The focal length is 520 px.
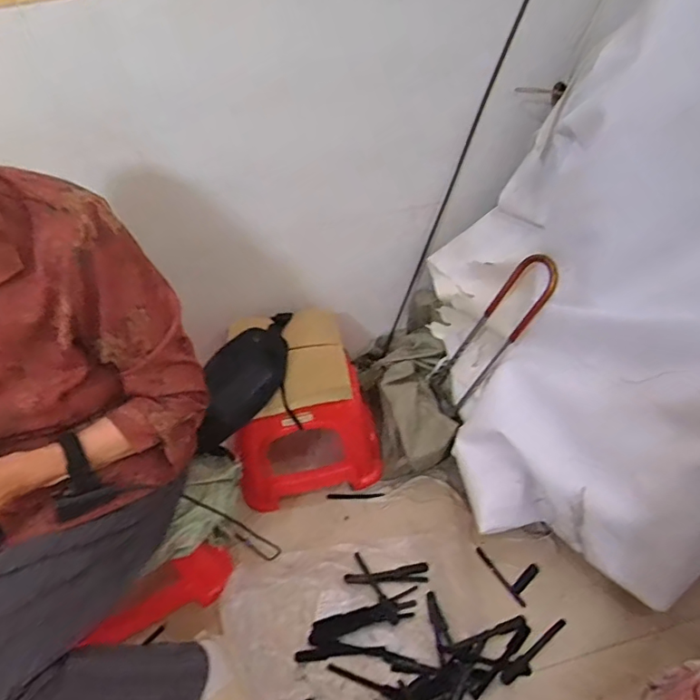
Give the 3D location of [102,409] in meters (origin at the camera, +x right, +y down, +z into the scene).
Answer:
(-0.333, 0.080, 0.702)

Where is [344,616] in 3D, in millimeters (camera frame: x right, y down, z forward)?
(-11, 480, 945)

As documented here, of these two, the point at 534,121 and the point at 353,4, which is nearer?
the point at 353,4

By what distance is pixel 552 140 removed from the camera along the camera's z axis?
3.237 feet

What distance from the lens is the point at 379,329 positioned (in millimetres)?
1345

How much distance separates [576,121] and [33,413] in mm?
941

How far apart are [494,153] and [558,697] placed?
1.003 metres

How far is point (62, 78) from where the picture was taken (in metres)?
0.867

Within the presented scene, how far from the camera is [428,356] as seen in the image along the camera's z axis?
4.037 ft

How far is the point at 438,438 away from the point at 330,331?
0.338 meters

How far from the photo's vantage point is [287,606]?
94.6 centimetres

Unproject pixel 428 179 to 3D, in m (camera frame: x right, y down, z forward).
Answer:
(0.171, -0.373, 1.143)

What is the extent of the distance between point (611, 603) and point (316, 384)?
0.666 meters

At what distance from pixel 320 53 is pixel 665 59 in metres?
0.615

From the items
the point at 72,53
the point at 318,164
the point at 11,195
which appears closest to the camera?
the point at 11,195

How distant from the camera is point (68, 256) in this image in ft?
1.915

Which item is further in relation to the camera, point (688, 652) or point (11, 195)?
point (688, 652)

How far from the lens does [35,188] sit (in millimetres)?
590

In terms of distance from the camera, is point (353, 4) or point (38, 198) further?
point (353, 4)

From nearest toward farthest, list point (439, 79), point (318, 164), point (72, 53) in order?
1. point (72, 53)
2. point (439, 79)
3. point (318, 164)

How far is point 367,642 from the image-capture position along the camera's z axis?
35.82 inches

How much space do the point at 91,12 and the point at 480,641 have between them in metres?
1.207

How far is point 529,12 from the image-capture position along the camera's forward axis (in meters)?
0.992
